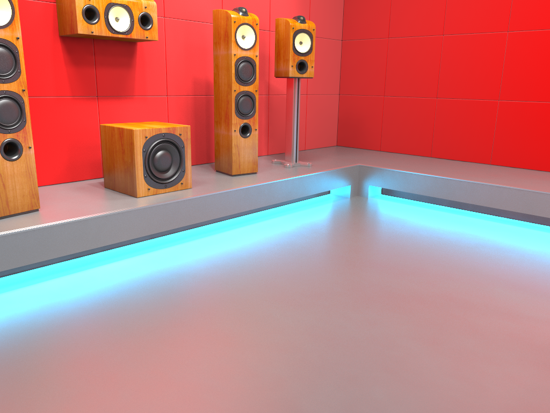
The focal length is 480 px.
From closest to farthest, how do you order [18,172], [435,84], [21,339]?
[21,339] < [18,172] < [435,84]

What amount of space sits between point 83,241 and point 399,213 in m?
2.06

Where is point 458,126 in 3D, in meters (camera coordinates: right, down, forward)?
(1.51, -0.66, 3.92)

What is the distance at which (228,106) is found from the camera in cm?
304

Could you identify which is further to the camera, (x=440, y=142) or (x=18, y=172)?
(x=440, y=142)

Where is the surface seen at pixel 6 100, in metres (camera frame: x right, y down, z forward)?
(-1.14, -0.45, 2.02)

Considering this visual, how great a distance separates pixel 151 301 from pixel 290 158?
1.94 metres

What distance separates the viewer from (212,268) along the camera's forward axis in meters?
2.25

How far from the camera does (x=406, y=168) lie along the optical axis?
3.58 metres

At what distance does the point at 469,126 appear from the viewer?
12.7ft

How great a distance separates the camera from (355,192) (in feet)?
12.3

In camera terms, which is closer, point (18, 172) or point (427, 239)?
point (18, 172)

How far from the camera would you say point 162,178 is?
2.60m

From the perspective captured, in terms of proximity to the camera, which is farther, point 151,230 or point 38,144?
point 38,144

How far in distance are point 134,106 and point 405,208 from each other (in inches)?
77.7

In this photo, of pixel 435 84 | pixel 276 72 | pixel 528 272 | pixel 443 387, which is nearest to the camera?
pixel 443 387

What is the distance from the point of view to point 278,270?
2230mm

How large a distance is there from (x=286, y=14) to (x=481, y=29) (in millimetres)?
1533

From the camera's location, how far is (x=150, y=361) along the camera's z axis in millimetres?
1489

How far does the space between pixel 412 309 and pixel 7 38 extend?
1994mm

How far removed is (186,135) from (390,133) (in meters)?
2.31

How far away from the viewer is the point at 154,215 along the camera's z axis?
2.40 meters

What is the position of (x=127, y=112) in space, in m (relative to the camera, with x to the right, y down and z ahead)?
(-0.94, -0.60, 3.04)
